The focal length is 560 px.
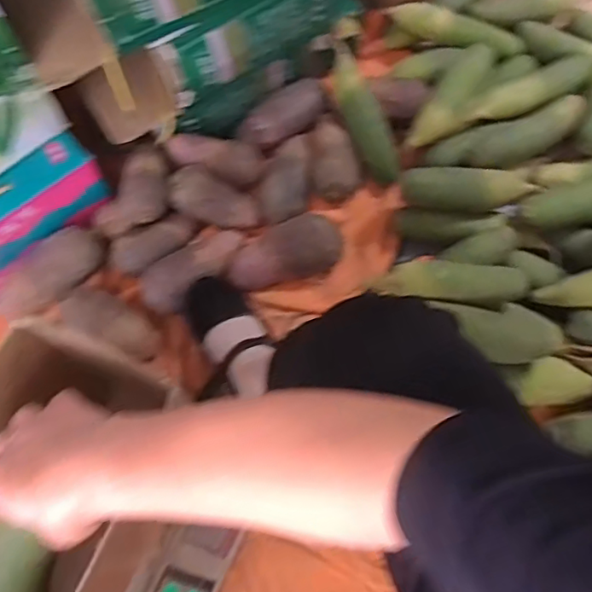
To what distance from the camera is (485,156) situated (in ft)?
2.67

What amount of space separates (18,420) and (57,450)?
0.10 metres

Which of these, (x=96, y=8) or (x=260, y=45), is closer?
(x=96, y=8)

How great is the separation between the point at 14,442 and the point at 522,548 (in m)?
0.32

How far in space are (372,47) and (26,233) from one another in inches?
25.41

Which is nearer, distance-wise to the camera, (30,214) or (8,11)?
(8,11)

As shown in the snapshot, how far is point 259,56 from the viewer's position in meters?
0.75

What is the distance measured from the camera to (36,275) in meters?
0.71

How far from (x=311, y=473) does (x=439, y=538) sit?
0.07m

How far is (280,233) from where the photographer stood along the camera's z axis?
0.77m

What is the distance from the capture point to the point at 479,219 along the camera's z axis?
2.618 feet

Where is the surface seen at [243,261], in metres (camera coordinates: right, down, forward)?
(-0.073, -0.049, 0.784)

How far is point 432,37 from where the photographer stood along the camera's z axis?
0.91 meters

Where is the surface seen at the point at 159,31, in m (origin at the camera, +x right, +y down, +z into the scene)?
(-0.156, -0.301, 0.618)

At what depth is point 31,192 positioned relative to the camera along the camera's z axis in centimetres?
73.3

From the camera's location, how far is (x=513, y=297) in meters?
0.72

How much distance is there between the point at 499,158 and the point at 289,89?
343 millimetres

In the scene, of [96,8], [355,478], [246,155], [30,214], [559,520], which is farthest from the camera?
[246,155]

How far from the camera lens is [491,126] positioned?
0.82 m

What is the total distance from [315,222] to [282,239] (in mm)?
50

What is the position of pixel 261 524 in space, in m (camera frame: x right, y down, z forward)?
(-0.017, 0.109, 0.279)

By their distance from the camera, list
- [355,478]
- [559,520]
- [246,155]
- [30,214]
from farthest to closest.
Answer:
[246,155]
[30,214]
[355,478]
[559,520]

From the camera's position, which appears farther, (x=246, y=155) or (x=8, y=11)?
(x=246, y=155)
